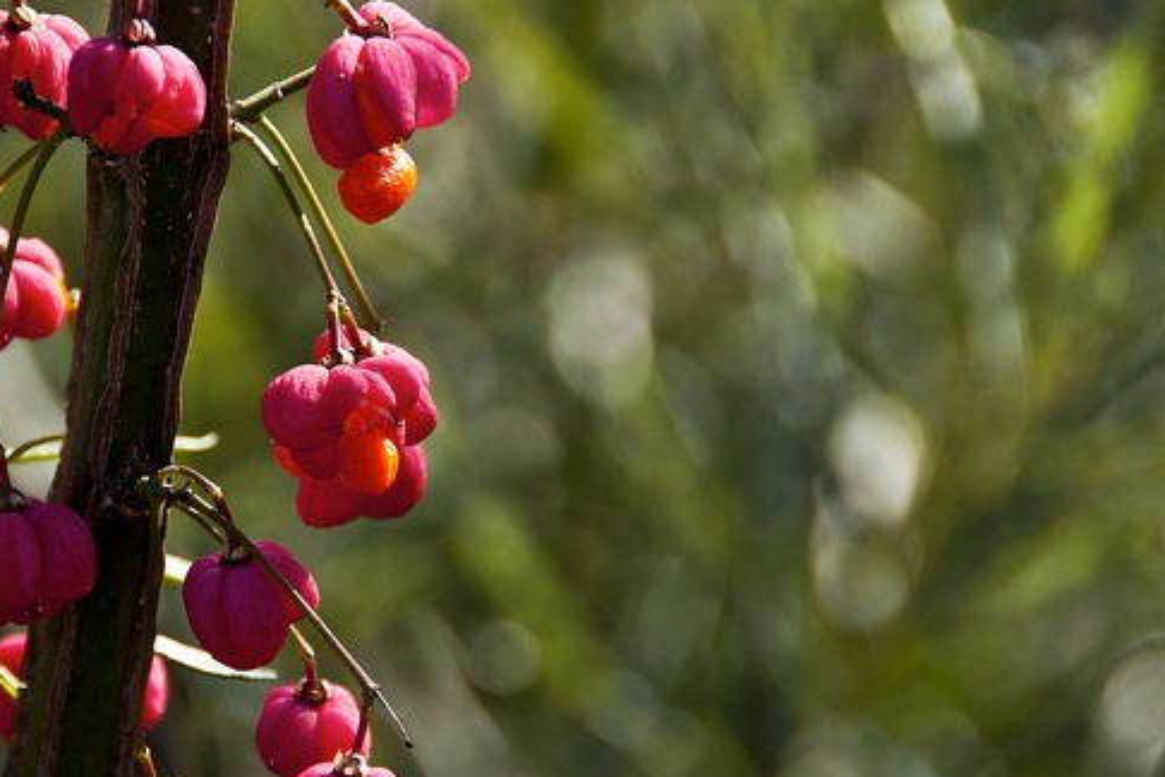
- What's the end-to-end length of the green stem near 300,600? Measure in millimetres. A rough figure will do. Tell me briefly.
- Best guess, 25 millimetres.
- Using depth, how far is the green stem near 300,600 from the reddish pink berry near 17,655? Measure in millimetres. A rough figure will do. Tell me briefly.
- Around 49 millimetres, point to point.
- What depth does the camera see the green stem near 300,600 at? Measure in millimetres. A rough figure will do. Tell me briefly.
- Maybe 268 millimetres.
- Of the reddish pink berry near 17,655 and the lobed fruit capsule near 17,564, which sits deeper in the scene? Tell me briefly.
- The reddish pink berry, it's more distant.
